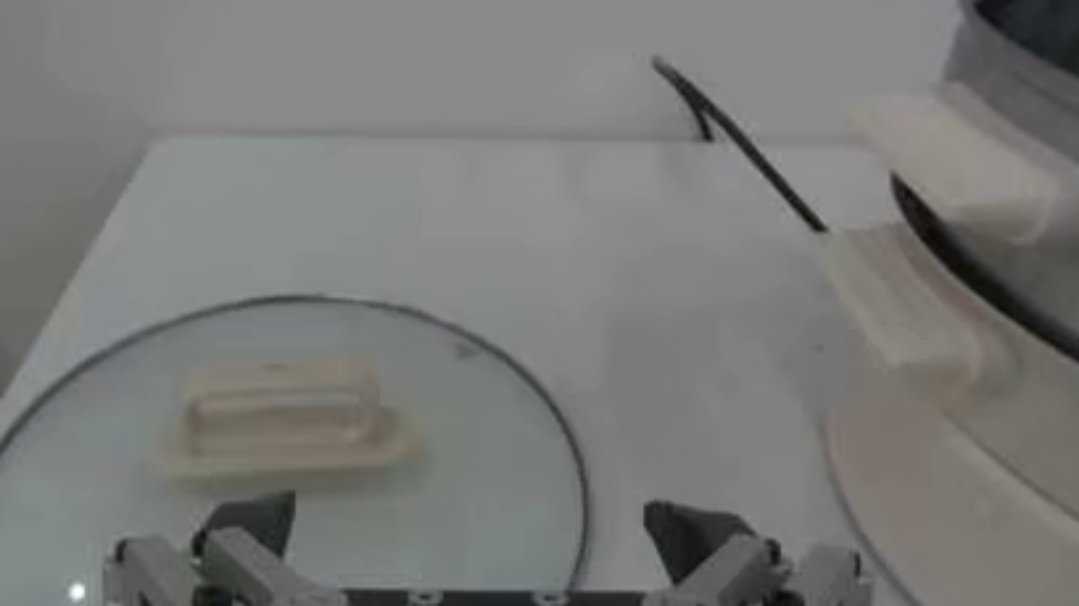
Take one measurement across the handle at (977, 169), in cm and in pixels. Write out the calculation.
Real span ≈ 7.6 cm
Edge pixels: (878, 98), (1076, 239)
Span in pixels = √((1076 − 878)² + (239 − 98)²) = 243 px
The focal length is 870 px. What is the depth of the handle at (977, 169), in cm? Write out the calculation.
Depth = focal length × real span / span in pixels = 870 × 7.6 / 243 = 27.2 cm
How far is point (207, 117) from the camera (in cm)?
68.2
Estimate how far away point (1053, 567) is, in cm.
29.8
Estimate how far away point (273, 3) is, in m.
0.633
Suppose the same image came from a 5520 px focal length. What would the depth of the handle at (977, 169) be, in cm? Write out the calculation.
Depth = focal length × real span / span in pixels = 5520 × 7.6 / 243 = 172.6 cm
